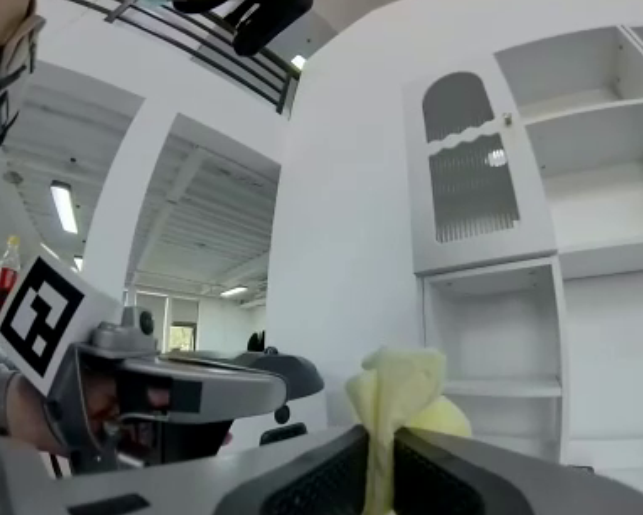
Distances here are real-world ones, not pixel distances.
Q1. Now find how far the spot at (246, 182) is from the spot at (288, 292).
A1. Best guess: 150 centimeters.

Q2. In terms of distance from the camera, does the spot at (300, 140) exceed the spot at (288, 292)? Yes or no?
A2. yes

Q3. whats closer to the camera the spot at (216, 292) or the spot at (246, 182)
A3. Should be the spot at (246, 182).

